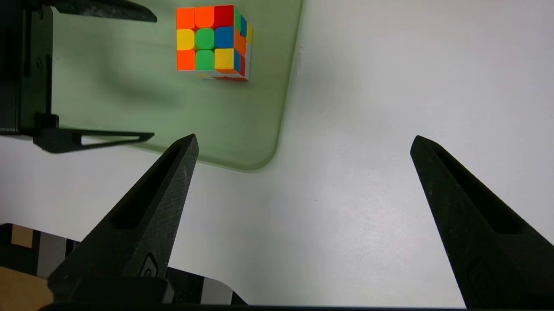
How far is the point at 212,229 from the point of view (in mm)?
334

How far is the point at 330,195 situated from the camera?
0.306m

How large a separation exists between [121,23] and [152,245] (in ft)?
1.101

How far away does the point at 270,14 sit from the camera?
29.3 centimetres

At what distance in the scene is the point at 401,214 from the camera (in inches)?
11.67

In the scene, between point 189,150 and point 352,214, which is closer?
point 189,150

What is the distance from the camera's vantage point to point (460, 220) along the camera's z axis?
8.4 cm

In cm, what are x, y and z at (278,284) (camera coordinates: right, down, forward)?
(-0.1, 15.0, 32.8)

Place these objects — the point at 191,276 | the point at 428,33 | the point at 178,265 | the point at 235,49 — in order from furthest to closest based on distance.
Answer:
1. the point at 191,276
2. the point at 178,265
3. the point at 428,33
4. the point at 235,49

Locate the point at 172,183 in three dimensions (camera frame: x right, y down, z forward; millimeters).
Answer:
(-35, 9, 93)

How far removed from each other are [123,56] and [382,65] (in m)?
0.290

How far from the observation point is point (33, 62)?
0.634ft

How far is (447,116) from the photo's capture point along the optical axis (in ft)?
0.914

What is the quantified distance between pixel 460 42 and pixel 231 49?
220mm

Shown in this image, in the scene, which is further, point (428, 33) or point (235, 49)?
point (428, 33)

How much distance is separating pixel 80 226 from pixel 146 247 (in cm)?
37.4

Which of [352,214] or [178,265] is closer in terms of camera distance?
[352,214]

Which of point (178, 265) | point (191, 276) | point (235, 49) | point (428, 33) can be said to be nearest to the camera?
point (235, 49)

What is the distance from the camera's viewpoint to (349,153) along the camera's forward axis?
29.8 centimetres

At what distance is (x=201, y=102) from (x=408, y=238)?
27.0cm

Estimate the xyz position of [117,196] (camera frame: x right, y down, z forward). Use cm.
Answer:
(-20.3, 5.0, 35.0)

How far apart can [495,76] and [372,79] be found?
0.114 meters

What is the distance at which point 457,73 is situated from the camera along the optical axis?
0.273m
